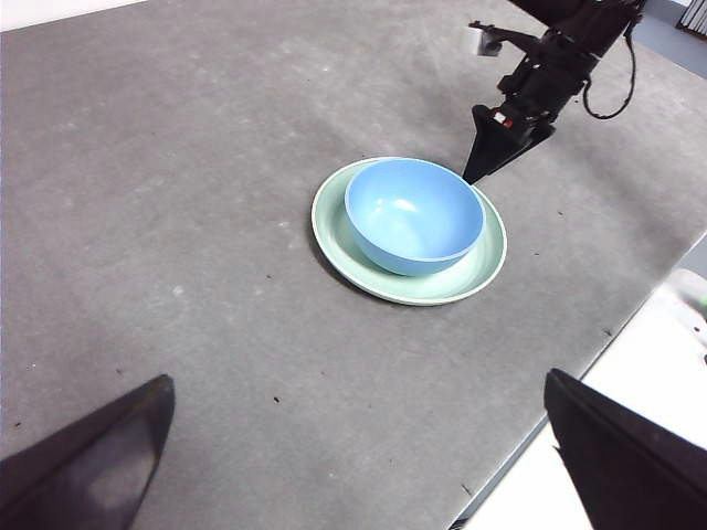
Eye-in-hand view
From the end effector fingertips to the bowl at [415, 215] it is 41.8 centimeters.
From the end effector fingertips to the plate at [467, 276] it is 39.8 centimeters.
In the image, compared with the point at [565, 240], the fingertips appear lower.
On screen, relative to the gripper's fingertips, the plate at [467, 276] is higher.
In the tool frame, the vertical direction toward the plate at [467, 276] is down.
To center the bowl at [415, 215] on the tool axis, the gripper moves 5.6 centimeters right and 6.5 centimeters down.
